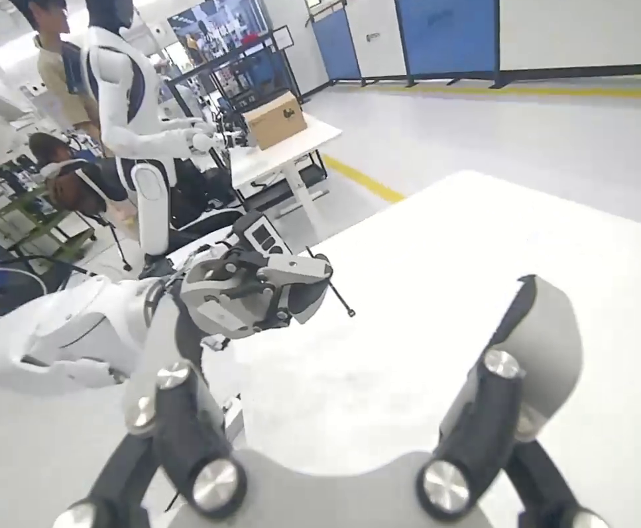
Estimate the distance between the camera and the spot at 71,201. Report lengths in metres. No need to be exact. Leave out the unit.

2.2

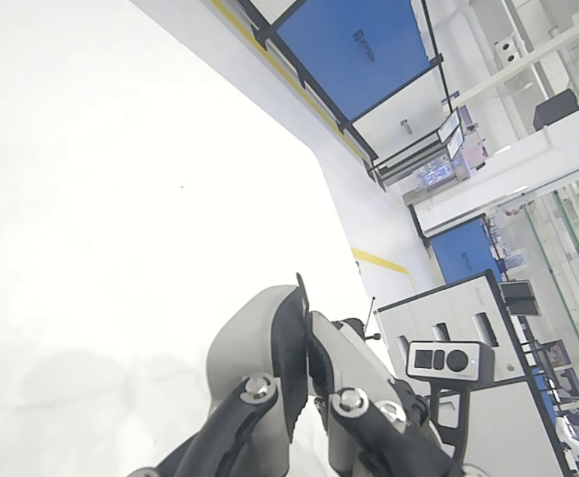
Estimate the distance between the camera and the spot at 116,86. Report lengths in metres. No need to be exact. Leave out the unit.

0.4

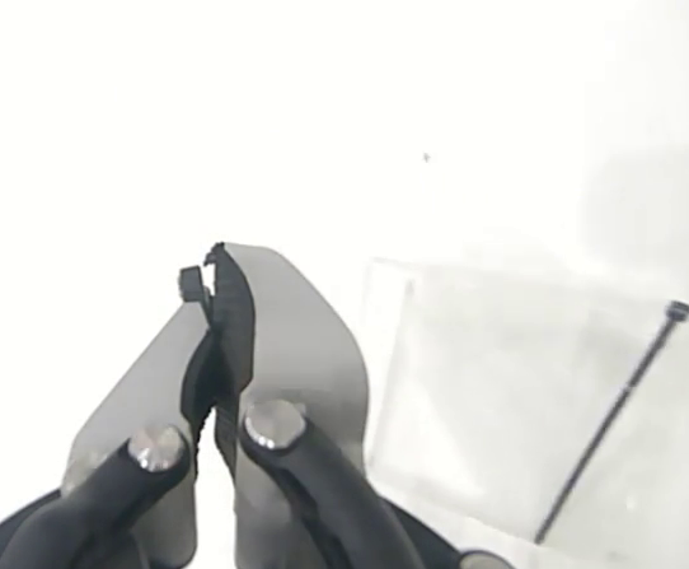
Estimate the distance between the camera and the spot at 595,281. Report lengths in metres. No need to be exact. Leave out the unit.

0.2

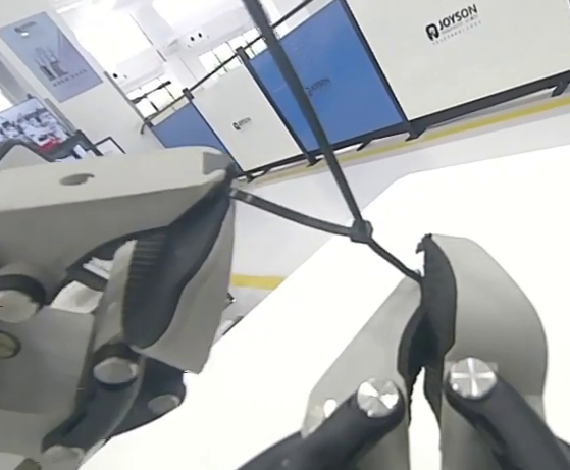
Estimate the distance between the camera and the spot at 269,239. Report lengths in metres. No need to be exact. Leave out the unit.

3.0

